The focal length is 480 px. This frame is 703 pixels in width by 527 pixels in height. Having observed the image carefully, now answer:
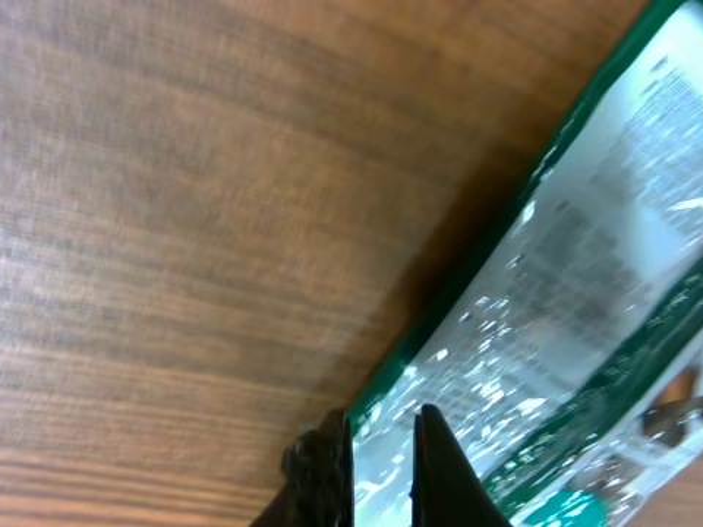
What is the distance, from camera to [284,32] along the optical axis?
9.2 centimetres

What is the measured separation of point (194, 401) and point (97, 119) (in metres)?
0.071

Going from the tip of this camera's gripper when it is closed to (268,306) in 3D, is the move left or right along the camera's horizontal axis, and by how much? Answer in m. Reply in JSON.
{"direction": "left", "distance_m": 0.026}

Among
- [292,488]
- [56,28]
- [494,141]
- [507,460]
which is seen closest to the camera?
[292,488]

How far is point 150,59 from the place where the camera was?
0.091 m

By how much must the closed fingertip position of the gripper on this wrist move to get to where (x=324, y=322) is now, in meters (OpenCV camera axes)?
(-0.013, -0.019, 0.027)

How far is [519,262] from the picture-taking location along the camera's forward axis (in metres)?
0.110

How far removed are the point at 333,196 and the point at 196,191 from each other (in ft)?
0.094

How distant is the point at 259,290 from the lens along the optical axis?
4.53 inches

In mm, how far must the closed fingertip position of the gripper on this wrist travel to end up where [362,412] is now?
32

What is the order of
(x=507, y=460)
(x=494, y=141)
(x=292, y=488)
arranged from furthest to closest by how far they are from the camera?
(x=507, y=460), (x=494, y=141), (x=292, y=488)

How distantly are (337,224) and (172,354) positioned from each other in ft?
0.170

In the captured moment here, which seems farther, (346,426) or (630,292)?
(630,292)

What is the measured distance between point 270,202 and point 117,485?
92mm

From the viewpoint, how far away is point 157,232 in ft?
0.346

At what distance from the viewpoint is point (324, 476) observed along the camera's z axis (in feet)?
0.223

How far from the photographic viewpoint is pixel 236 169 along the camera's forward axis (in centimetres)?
10.2

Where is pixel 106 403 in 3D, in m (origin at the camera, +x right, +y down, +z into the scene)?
(-0.061, 0.035, 0.123)

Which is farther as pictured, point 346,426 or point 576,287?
point 576,287

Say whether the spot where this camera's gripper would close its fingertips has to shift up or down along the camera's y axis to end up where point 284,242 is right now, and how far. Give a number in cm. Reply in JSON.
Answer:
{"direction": "up", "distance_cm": 3.9}

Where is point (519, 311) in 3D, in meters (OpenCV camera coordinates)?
(0.042, 0.012, 0.115)

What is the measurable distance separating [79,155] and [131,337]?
0.043m

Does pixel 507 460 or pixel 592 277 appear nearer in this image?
pixel 592 277

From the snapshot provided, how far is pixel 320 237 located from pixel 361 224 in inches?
0.39

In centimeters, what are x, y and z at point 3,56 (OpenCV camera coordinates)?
(-6.1, -3.6, 8.8)

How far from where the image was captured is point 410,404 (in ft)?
0.411

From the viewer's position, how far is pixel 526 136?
4.25 inches
